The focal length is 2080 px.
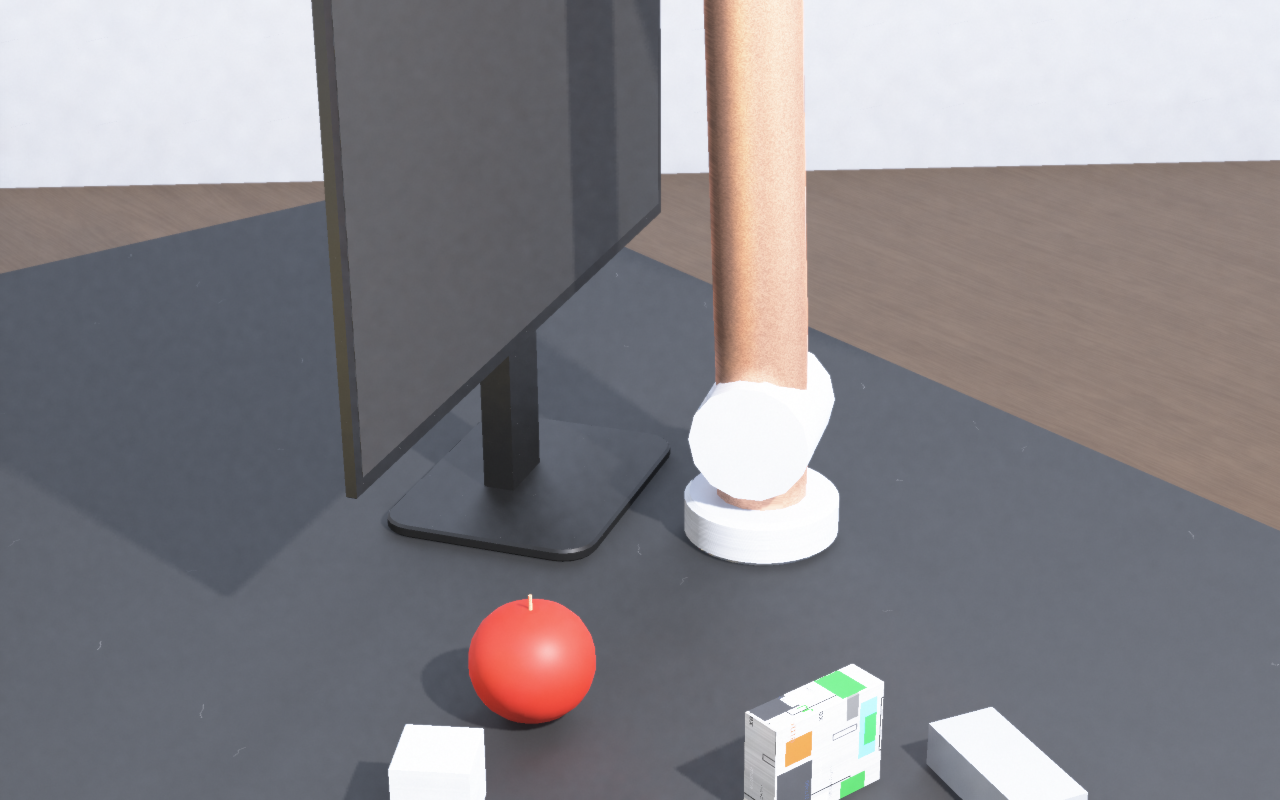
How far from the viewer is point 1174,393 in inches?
132.55

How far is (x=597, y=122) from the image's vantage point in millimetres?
1670

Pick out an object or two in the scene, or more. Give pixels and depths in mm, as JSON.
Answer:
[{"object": "box", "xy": [816, 739], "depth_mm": 1228}, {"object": "monitor", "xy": [483, 247], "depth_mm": 1481}]

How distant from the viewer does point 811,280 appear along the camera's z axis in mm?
3852

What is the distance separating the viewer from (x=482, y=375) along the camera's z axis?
1.511 metres

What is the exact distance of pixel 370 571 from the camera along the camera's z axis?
1.530m

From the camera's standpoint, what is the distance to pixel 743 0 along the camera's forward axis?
138.9cm

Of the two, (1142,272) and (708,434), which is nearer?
(708,434)

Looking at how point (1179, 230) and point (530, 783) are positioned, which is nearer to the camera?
point (530, 783)

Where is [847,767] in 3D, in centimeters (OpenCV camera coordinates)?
(12.6, 22.2, 125.6)

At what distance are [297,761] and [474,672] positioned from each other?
0.123 metres

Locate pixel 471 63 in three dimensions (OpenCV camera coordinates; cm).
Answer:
(-11.5, -23.0, 141.8)

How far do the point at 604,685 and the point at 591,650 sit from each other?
62 mm

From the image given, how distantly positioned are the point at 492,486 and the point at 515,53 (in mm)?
349

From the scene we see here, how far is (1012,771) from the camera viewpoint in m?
1.236

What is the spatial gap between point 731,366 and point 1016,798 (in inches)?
16.47

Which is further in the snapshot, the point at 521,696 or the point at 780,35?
the point at 780,35

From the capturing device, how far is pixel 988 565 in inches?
60.34
